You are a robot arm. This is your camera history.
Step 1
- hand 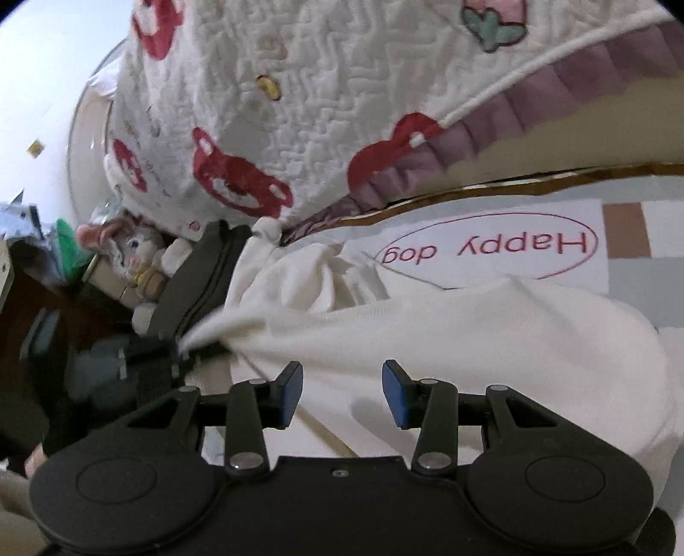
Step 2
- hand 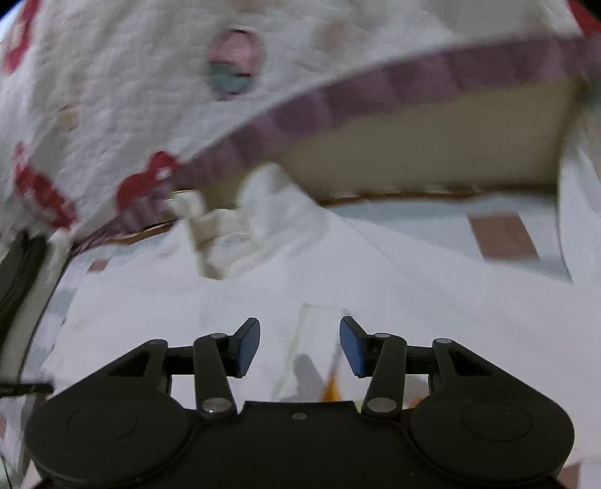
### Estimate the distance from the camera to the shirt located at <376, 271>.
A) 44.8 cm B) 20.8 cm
B)

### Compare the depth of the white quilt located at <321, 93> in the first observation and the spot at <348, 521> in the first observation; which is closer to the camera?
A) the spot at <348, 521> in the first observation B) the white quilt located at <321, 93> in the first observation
A)

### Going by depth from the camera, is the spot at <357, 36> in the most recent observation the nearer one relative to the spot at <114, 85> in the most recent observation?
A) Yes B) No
A)

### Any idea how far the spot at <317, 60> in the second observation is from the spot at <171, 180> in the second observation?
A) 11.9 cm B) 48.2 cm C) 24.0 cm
C)

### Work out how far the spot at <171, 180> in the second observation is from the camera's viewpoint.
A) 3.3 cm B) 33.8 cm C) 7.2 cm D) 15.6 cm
B)

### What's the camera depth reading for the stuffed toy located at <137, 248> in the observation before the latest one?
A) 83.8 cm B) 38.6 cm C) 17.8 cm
A)

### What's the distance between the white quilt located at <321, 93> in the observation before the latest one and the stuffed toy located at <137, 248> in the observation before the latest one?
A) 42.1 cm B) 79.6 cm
B)

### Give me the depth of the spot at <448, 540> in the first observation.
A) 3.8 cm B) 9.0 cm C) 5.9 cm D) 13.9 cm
A)

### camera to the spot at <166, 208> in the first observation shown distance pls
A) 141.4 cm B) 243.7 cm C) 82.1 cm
C)

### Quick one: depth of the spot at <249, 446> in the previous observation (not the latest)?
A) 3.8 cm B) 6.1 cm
B)

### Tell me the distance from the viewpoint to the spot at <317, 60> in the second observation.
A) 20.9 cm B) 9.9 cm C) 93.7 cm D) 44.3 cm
A)

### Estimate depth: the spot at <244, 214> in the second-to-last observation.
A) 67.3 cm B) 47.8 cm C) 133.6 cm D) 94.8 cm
A)

